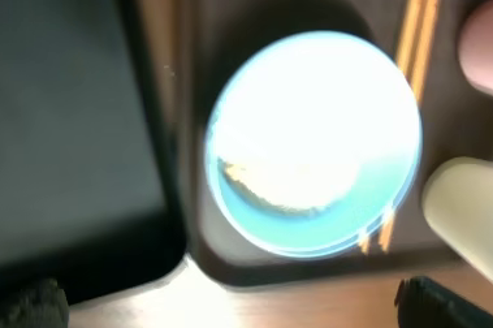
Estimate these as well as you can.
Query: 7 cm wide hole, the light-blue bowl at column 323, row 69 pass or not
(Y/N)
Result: N
